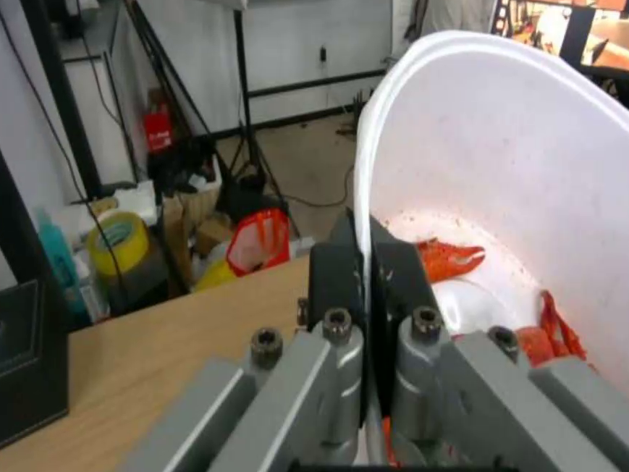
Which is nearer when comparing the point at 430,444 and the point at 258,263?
the point at 430,444

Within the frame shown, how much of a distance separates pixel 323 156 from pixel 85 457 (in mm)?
2402

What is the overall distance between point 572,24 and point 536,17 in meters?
0.096

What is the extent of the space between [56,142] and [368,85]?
7.947 ft

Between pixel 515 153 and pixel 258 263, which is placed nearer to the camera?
pixel 515 153

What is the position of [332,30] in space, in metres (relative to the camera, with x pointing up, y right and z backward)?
(1.226, 0.147, -2.790)

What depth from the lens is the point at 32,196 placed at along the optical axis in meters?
0.950

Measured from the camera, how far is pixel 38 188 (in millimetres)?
990

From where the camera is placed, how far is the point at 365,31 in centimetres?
288.3

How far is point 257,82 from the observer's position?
2.773 metres

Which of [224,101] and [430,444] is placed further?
[224,101]

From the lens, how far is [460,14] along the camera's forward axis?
1576 mm

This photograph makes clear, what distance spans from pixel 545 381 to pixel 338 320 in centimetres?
5.0

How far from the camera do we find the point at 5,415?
422 mm

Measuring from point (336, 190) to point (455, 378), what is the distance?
2.358m

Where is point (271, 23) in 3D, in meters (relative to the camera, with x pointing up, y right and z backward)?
(1.181, -0.313, -2.618)

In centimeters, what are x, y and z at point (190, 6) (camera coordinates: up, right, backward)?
(116.1, -83.3, -239.5)

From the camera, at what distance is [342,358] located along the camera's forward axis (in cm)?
8.9

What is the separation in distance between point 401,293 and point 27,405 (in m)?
0.519

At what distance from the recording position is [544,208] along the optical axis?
0.218 metres

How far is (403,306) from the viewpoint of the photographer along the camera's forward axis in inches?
3.84

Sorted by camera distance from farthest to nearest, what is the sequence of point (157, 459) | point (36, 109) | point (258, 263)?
point (258, 263)
point (36, 109)
point (157, 459)

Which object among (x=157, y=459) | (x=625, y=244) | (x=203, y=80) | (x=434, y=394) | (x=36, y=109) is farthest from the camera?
(x=203, y=80)
